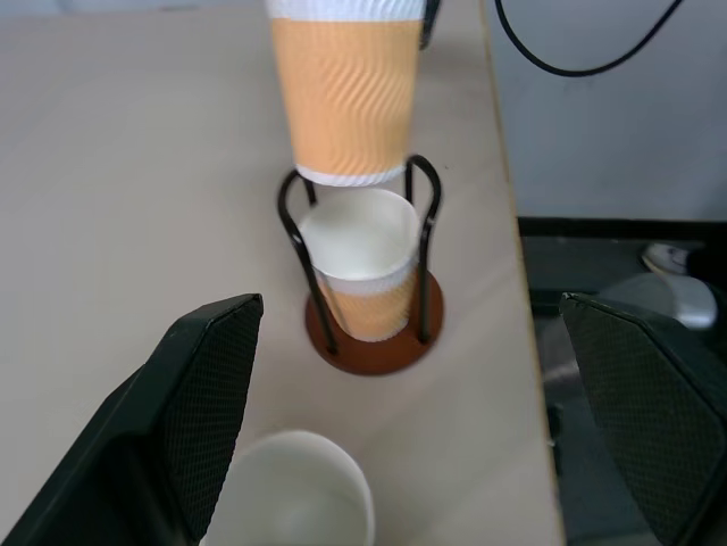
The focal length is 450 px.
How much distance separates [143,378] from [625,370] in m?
0.080

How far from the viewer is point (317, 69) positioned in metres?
0.172

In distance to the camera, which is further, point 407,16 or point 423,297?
point 423,297

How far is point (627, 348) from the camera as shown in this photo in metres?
0.078

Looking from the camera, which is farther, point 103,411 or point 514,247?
point 514,247

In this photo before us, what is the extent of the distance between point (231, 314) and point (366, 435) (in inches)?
8.61

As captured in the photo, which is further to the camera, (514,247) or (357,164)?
(514,247)

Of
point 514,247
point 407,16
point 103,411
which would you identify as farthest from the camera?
point 514,247

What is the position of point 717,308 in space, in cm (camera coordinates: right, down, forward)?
(31.8, 3.1, 39.7)

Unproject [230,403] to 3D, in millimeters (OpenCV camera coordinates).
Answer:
(-25, 24, 82)

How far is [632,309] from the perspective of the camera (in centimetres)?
8.3

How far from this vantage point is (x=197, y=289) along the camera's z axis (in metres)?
0.360

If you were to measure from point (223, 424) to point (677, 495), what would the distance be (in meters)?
0.073

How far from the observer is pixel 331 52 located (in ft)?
0.546

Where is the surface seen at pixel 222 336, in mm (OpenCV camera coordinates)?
(-25, 11, 79)

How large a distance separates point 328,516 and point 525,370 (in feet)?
0.502

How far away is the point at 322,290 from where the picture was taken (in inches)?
10.45

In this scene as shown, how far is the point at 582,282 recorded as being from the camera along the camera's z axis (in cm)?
107.0

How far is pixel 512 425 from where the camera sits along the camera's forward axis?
10.84 inches

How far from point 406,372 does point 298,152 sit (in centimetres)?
16.7

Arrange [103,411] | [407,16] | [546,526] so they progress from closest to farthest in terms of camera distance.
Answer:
[103,411]
[407,16]
[546,526]

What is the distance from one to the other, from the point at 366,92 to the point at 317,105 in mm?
21

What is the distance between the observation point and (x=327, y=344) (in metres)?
0.299
